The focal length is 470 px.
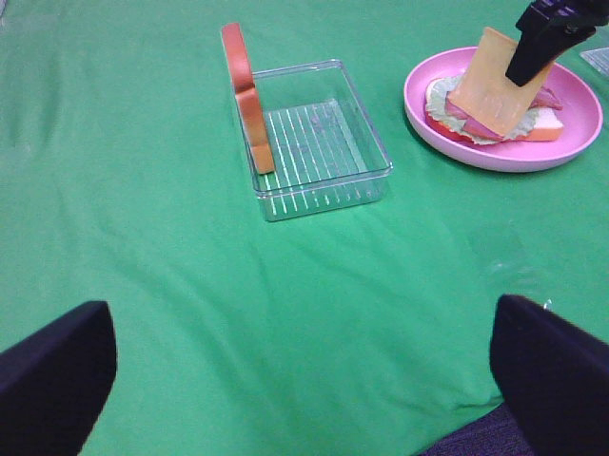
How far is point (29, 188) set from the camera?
1.645 ft

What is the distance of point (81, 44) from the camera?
27.04 inches

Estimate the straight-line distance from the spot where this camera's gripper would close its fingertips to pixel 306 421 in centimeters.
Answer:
25.1

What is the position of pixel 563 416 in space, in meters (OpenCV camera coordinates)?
(0.050, 0.040, 0.091)

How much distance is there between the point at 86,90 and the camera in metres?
0.61

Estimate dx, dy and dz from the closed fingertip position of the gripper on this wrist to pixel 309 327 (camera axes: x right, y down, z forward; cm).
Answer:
(0.6, 6.7, 26.6)

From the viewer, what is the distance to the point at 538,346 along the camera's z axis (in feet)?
0.33

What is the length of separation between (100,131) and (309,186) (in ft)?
0.93

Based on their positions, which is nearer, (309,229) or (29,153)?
(309,229)

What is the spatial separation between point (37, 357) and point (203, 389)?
0.29 meters

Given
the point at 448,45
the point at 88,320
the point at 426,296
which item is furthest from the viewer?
the point at 448,45

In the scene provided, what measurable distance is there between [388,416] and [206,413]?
5.20 inches

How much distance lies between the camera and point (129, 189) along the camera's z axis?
49.6 cm

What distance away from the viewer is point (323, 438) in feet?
1.09

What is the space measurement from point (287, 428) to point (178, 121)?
1.232 ft

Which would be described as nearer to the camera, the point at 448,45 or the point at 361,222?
the point at 361,222

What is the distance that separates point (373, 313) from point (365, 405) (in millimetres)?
74

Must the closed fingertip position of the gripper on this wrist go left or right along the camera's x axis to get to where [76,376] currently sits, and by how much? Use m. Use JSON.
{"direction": "left", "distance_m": 0.049}

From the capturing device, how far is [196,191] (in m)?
0.49

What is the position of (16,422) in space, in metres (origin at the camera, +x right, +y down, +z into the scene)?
(-0.050, 0.038, 0.083)

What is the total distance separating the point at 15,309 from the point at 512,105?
500 millimetres

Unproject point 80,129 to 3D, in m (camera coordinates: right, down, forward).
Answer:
(-0.264, -0.092, 0.562)

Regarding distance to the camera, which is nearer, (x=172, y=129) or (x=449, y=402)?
(x=449, y=402)

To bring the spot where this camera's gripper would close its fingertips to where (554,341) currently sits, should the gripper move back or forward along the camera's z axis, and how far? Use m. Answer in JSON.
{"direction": "back", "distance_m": 0.027}

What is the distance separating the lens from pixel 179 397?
1.162 ft

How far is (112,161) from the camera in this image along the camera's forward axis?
0.52 meters

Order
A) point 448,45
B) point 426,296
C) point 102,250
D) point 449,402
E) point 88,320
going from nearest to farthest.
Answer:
point 88,320 < point 449,402 < point 426,296 < point 102,250 < point 448,45
